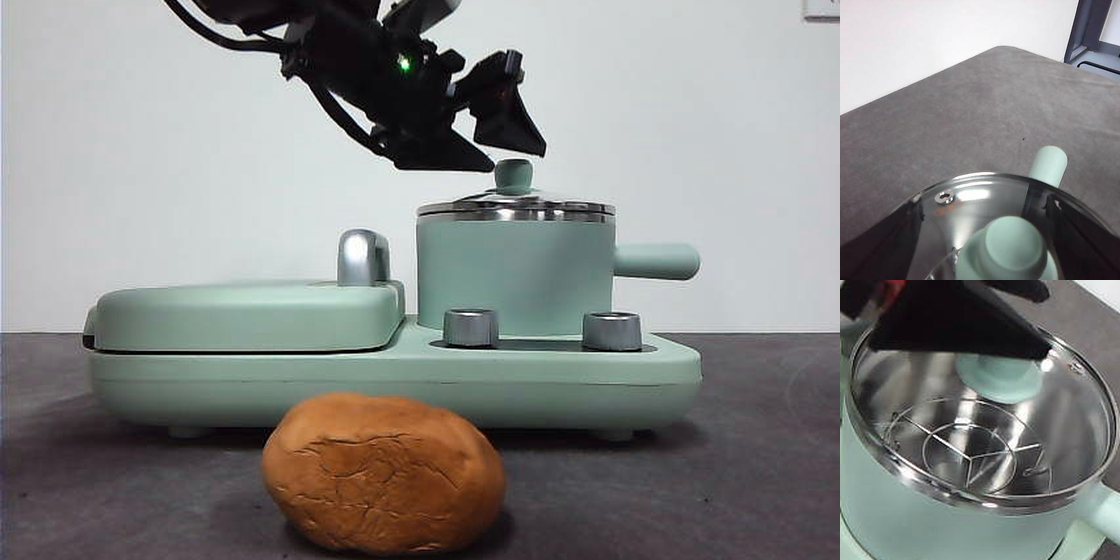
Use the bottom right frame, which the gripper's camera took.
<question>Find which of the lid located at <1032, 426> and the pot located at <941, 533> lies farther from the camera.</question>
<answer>the lid</answer>
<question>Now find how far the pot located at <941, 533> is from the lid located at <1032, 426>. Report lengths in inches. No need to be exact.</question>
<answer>4 in</answer>
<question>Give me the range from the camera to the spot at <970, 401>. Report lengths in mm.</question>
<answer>394 mm</answer>
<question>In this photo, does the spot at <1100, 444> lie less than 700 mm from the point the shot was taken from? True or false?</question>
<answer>true</answer>
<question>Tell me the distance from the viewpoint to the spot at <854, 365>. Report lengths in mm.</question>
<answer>316 mm</answer>
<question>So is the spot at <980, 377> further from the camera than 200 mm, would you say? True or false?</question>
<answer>true</answer>
